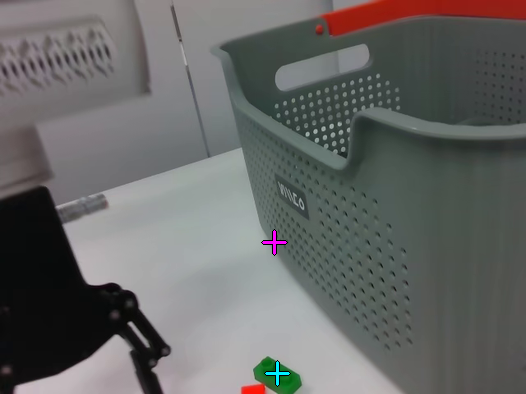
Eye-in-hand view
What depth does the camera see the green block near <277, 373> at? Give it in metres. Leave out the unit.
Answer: 0.341
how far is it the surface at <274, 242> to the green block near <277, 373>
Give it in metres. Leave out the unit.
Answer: 0.154
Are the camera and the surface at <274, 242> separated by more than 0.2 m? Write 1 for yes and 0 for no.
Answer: 1
